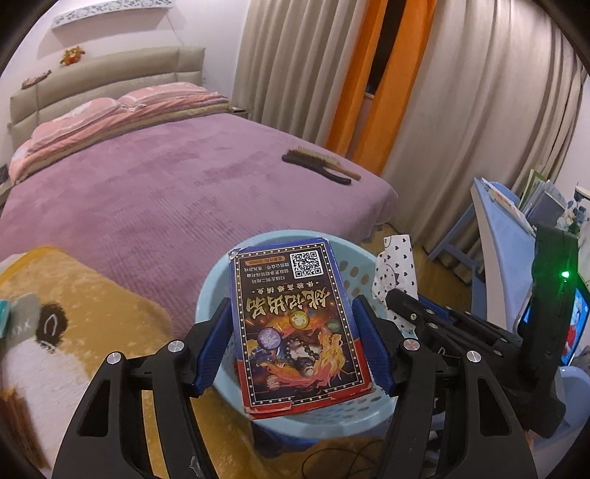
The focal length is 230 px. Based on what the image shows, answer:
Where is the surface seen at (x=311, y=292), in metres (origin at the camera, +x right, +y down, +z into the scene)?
(0.007, 0.024, 0.111)

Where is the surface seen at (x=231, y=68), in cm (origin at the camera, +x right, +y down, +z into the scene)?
(-73.2, -199.1, 191.5)

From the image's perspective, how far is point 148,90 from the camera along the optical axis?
104.5cm

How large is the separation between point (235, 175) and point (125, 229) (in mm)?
425

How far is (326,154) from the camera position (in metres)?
1.127

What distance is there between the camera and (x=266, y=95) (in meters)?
1.830

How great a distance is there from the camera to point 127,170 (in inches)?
26.48

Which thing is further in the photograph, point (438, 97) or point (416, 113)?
point (416, 113)

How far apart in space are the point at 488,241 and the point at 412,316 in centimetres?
71.4

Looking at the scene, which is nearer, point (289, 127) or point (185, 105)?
point (185, 105)

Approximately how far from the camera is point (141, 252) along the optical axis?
433mm

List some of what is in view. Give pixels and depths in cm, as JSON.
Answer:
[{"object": "blue basket", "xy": [218, 291], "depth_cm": 23.0}, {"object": "box", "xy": [299, 324], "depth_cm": 10.1}]

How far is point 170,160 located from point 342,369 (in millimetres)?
954

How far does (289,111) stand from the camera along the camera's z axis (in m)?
1.795

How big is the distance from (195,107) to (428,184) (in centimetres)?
177.9

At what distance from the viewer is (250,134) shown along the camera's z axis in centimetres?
116.5

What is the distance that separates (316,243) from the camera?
12.9 centimetres

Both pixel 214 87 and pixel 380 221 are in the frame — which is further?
pixel 214 87
